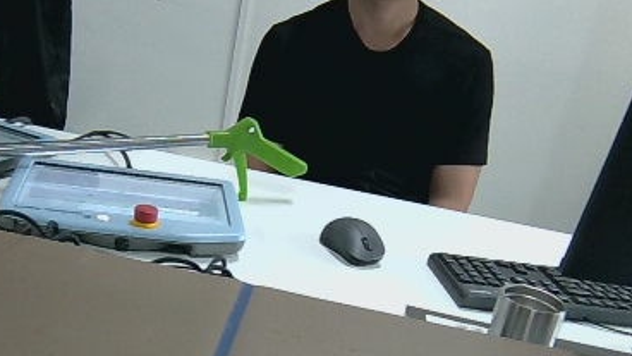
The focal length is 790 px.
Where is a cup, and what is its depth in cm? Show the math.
Location: (528, 313)
Endpoints: (496, 306), (561, 322)
Span in pixels = √((561 - 496)² + (322 - 306)²) = 67 px
Physical span ≈ 5.5 cm
Distance from the camera = focal length × physical span / span in pixels = 790 × 5.5 / 67 = 64.9 cm
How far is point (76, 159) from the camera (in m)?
1.143
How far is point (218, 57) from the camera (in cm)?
249.6
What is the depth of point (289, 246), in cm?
105.4
